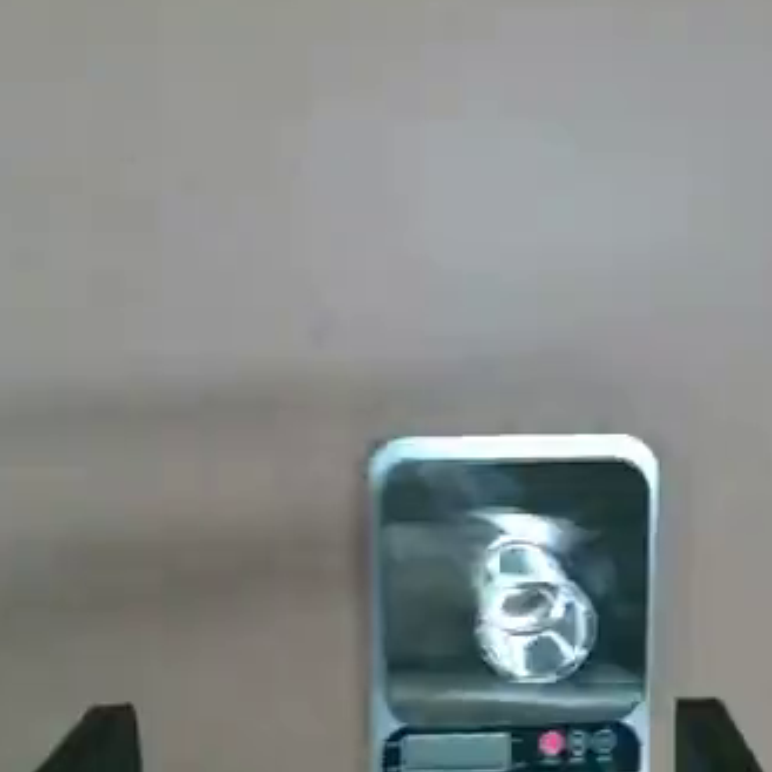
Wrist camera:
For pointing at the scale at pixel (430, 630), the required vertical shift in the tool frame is down.
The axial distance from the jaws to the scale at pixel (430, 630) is 30.5 cm.
